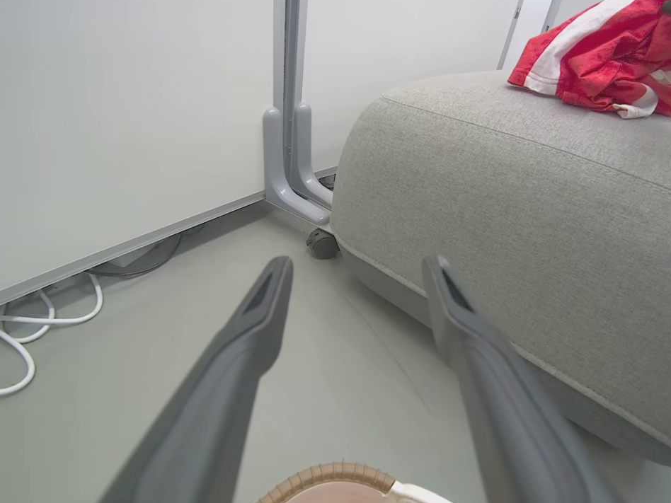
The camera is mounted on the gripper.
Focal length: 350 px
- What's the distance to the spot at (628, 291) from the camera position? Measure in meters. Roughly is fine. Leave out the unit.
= 0.27
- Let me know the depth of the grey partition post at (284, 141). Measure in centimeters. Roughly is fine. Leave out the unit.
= 70
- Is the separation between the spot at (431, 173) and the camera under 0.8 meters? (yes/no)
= Yes.
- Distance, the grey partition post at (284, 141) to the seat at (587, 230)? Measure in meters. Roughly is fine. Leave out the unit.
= 0.57
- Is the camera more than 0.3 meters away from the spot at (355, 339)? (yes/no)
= Yes.
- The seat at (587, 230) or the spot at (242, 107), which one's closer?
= seat at (587, 230)
